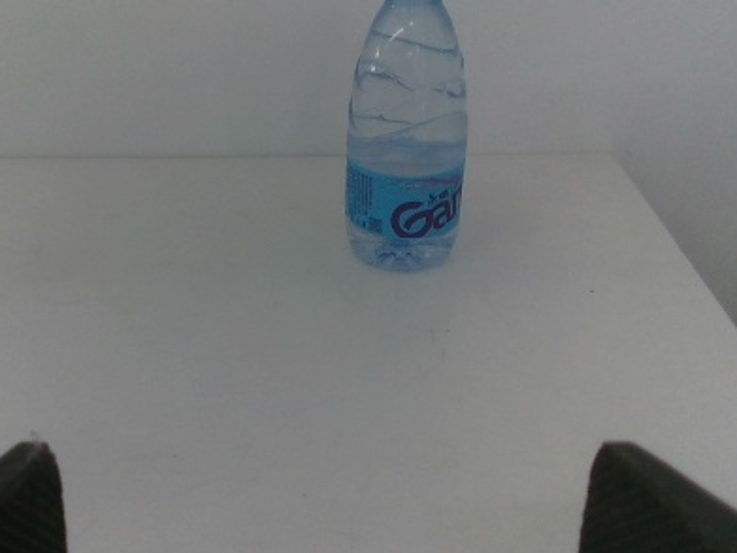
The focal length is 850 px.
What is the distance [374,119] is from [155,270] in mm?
150

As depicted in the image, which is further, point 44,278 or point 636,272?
point 636,272

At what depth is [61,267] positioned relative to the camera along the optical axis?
1.564 feet

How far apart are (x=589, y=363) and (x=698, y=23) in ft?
0.977

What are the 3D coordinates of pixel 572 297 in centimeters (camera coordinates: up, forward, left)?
(-1.1, 47.3, -10.8)

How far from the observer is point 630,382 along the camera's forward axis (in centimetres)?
41.0

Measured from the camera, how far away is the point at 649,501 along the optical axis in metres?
0.103

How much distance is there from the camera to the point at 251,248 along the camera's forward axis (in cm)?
50.7

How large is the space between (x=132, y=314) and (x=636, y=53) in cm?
38.7

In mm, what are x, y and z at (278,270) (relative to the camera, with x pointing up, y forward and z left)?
(3, 484, 51)

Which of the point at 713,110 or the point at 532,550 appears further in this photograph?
the point at 713,110

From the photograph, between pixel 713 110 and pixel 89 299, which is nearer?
pixel 89 299

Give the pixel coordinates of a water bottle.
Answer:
(409, 114)

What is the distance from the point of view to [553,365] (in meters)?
0.418

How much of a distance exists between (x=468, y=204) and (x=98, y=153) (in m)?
0.269

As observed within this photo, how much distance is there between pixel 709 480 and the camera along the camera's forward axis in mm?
355

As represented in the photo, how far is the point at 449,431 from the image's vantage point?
37.2cm

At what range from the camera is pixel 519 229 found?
0.540 meters
